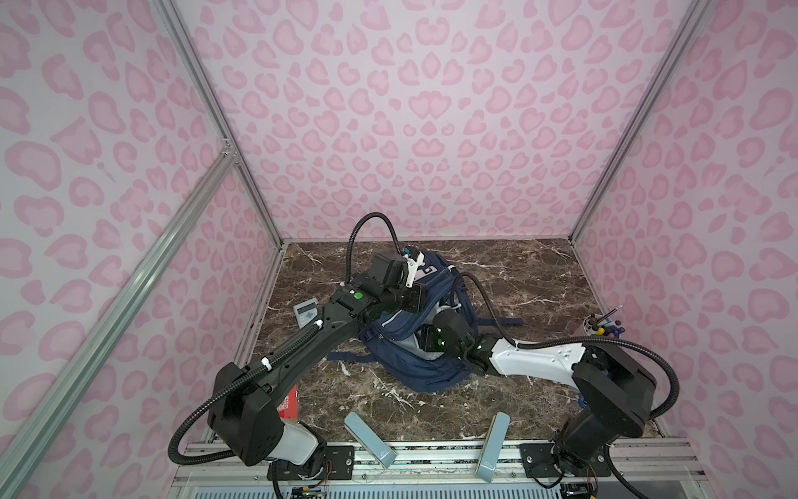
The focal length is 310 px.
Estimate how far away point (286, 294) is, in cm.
107.3
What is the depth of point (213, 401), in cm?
38.6
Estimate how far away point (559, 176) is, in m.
1.06
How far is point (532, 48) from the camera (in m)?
0.79
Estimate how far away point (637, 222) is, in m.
0.95
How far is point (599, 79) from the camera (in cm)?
83.6
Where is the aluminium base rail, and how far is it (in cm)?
(450, 471), 73.6 cm
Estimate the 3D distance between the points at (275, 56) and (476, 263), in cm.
86.9
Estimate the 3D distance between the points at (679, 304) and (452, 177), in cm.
73.1
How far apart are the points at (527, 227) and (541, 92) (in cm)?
50.2
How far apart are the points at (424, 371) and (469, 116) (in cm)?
73.2
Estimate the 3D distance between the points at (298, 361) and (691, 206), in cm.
95.3
